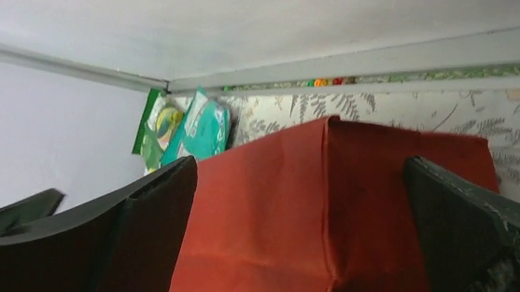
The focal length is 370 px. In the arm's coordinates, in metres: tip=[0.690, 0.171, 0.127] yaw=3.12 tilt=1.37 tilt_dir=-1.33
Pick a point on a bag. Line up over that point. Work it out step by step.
Bag: at (300, 247)
Going straight down, the gripper lands at: (299, 159)
Gap right in the image ≈ 0.013 m
Gap up in the image ≈ -0.034 m
Image right, in the arm's axes = (cos(yaw), sin(yaw)) = (cos(3.12), sin(3.12)) = (-1.000, 0.022)
Image up, in the arm's axes = (-sin(yaw), cos(yaw)) = (-0.022, -1.000)
Move = gap right × image right + gap up × image up = 0.013 × (-1.000, 0.022) + (-0.034) × (-0.022, -1.000) = (-0.012, 0.034) m
Target = tip + move = (0.690, 0.171) + (-0.012, 0.034) = (0.678, 0.205) m
Length of the move = √((-0.012)² + 0.034²) = 0.036 m
Lined up before the move (within 0.02 m)? 0.036 ≥ 0.02, so no
